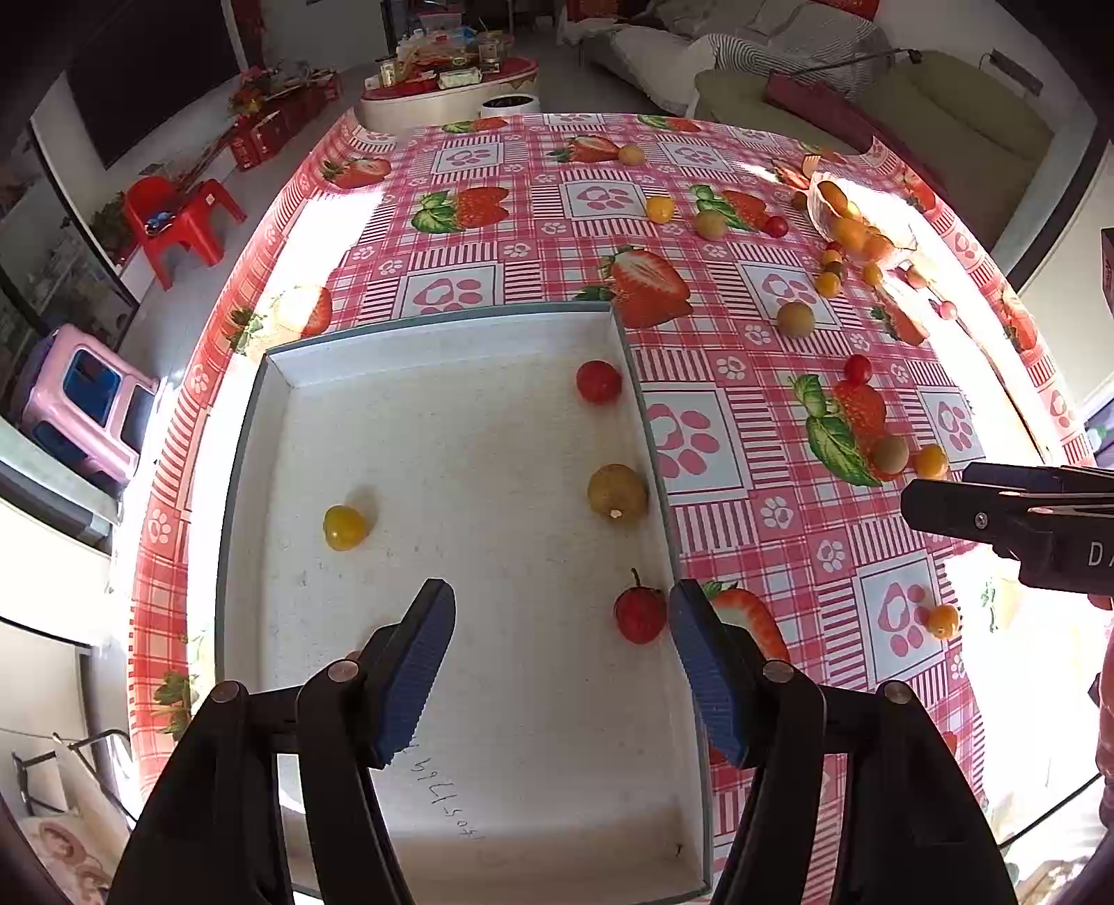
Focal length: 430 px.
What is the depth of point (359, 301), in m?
0.269
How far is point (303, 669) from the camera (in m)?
0.168
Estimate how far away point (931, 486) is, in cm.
10.1
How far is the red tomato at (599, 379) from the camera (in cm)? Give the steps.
True span ≈ 2.4 cm
Edge pixels: (599, 360), (599, 405)
Apparent span = 405 - 360 = 45 px
Depth = focal length · true span / apparent span = 430 · 2.4 / 45 = 22.9 cm
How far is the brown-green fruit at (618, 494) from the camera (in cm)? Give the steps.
True span ≈ 2.5 cm
Edge pixels: (612, 520), (625, 465)
Apparent span = √((625 - 612)² + (520 - 465)²) = 57 px
Depth = focal length · true span / apparent span = 430 · 2.5 / 57 = 18.9 cm
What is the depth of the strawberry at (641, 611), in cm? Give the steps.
True span ≈ 2.4 cm
Edge pixels: (626, 639), (654, 588)
Apparent span = √((654 - 626)² + (639 - 588)²) = 58 px
Depth = focal length · true span / apparent span = 430 · 2.4 / 58 = 17.8 cm
